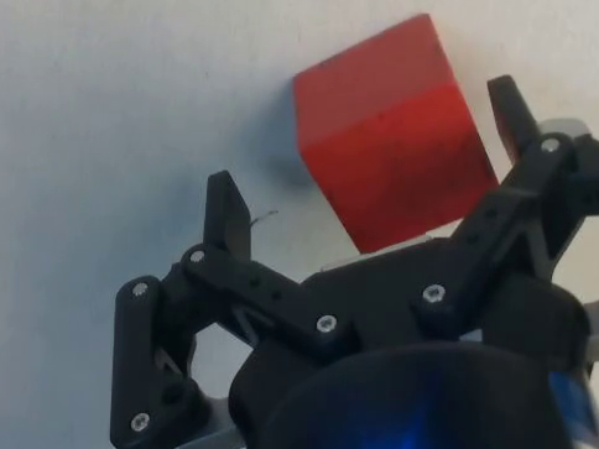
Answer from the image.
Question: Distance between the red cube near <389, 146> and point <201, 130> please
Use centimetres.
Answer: roughly 8.4 centimetres

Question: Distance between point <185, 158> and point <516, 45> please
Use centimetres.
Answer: roughly 12.5 centimetres

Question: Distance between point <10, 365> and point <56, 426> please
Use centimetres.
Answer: roughly 4.7 centimetres

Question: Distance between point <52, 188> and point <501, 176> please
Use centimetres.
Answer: roughly 17.5 centimetres

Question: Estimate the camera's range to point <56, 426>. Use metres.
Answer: roughly 0.378 metres

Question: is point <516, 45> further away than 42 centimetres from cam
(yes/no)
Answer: no

